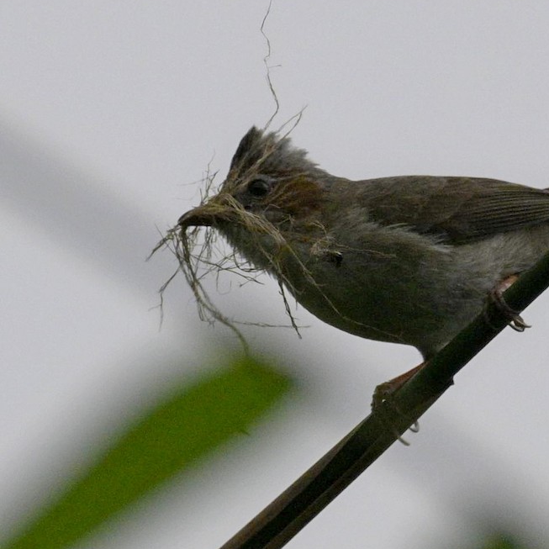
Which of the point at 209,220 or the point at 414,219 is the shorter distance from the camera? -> The point at 209,220
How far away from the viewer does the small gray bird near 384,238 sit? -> 45.8cm
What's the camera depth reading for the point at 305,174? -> 48.1cm
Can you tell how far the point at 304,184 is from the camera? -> 47.9cm
